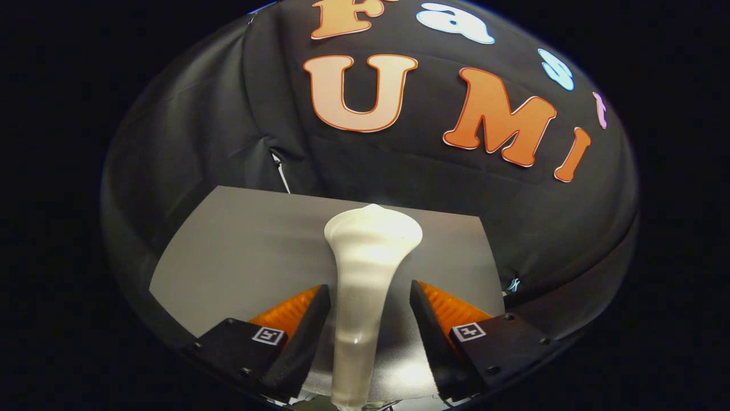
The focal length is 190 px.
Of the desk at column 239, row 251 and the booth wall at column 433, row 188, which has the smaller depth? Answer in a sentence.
From the camera's viewpoint, the closer of the desk at column 239, row 251 and the booth wall at column 433, row 188 is the desk.
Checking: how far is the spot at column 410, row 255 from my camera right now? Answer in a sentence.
The estimated depth of the spot at column 410, row 255 from the camera is 23.2 cm.
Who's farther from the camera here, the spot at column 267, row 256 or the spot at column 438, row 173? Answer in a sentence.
Comparing how far the spot at column 267, row 256 and the spot at column 438, row 173 are from the camera, the farther is the spot at column 438, row 173.
